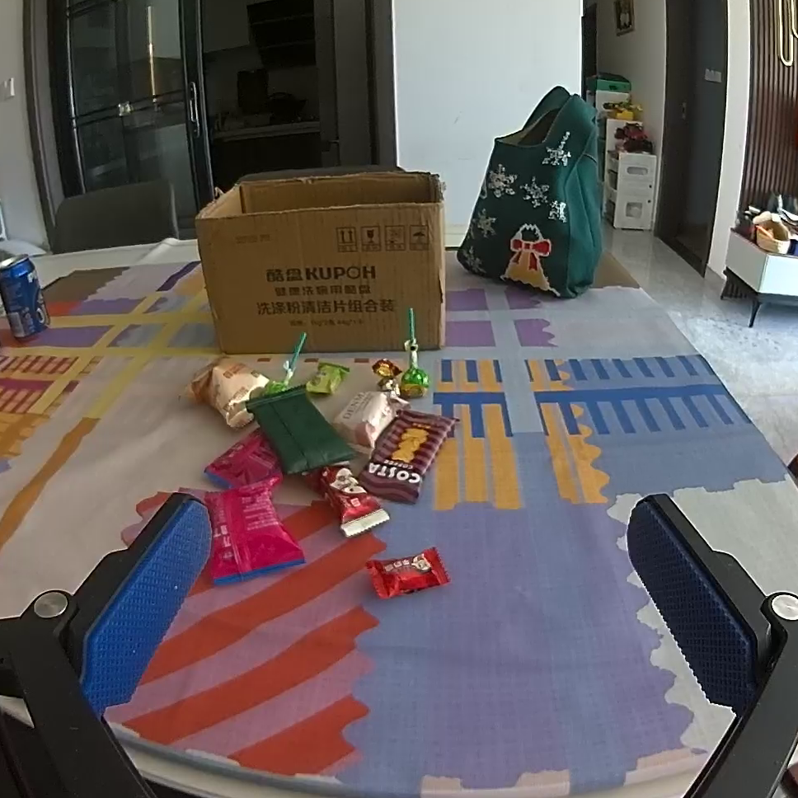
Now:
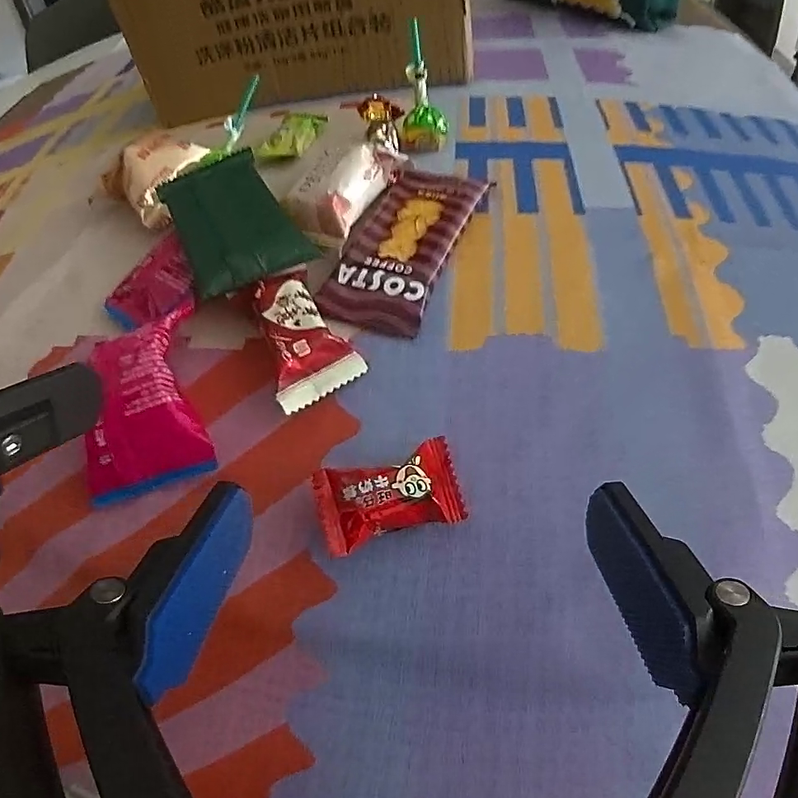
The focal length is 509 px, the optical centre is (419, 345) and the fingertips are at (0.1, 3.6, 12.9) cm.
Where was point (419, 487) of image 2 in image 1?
[425, 565]
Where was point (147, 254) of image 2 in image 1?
[237, 442]
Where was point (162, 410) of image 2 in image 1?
[273, 529]
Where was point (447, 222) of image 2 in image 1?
[431, 441]
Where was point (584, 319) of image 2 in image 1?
[511, 493]
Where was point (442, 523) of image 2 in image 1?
[437, 586]
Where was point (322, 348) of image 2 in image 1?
[366, 504]
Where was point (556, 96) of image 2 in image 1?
[499, 359]
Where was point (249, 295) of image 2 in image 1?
[318, 474]
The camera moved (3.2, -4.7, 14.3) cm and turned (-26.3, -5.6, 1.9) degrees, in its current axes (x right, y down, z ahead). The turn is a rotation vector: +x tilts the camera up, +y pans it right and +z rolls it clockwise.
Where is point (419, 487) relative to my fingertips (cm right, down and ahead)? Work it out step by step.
In image 1: (425, 565)
Lens distortion: too large to triangulate
Depth by eye ≈ 13.8 cm
Right of the camera ≈ 0.0 cm
Down from the camera ≈ 4.0 cm
From the fingertips = (right, down, depth) - fingertips = (0.0, 4.0, 13.8) - (0.1, 3.6, 12.9) = (-0.1, 0.4, 0.9) cm
Is that point where the fingertips would close? maybe
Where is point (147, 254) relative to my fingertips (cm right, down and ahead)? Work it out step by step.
In image 1: (237, 442)
Lens distortion: too large to triangulate
Depth by eye ≈ 21.8 cm
Right of the camera ≈ -13.2 cm
Down from the camera ≈ -4.4 cm
From the fingertips = (right, down, depth) - fingertips = (-13.2, -4.4, 21.8) - (0.1, 3.6, 12.9) = (-13.3, -8.0, 8.9) cm
Is that point where the fingertips would close? no
